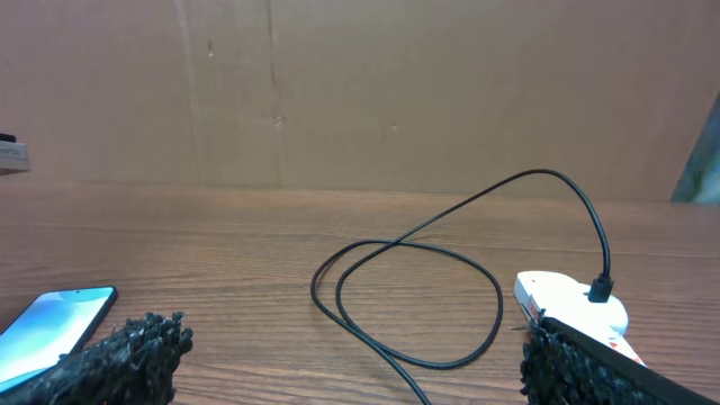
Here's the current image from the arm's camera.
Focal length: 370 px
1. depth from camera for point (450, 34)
52 cm
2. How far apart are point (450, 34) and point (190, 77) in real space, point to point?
40 cm
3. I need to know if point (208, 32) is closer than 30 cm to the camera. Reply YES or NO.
NO
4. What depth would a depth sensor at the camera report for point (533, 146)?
58 cm
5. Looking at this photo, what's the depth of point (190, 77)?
58 cm
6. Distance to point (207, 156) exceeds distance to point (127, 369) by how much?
55 cm
